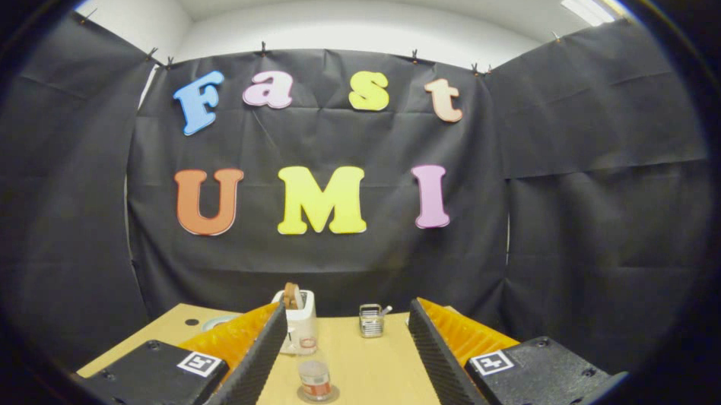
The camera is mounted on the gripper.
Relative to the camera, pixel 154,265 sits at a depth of 776 mm.
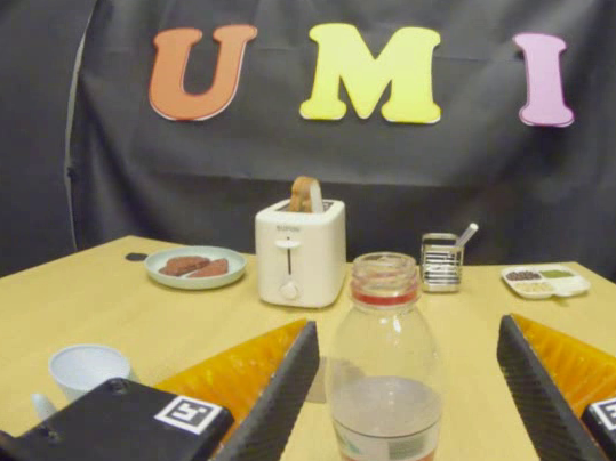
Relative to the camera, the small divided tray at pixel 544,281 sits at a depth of 590 mm.
